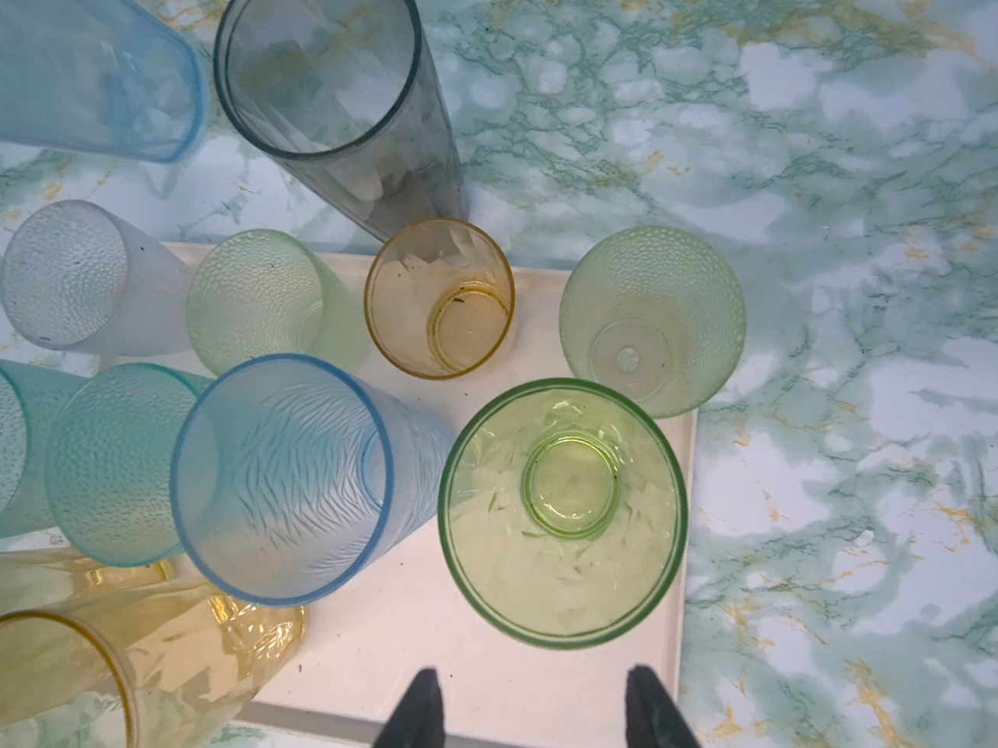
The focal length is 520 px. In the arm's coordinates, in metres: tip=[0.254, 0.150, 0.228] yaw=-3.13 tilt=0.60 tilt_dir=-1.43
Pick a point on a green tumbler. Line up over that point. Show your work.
Green tumbler: at (564, 512)
Where the gripper would land: (557, 540)
Error right in the picture ≈ 0.005 m
Error up in the picture ≈ 0.016 m
Picture right, in the arm's axes = (cos(yaw), sin(yaw)) = (cos(-3.13), sin(-3.13)) = (-1.000, -0.012)
Picture up, in the arm's axes = (-sin(yaw), cos(yaw)) = (0.012, -1.000)
Move = error right × picture right + error up × picture up = 0.005 × (-1.000, -0.012) + 0.016 × (0.012, -1.000) = (-0.005, -0.016) m
Goal = tip + move = (0.254, 0.150) + (-0.005, -0.016) = (0.249, 0.134) m
Length of the move = √((-0.005)² + (-0.016)²) = 0.017 m
Lined up already (within 0.02 m)? 0.017 < 0.02, so yes
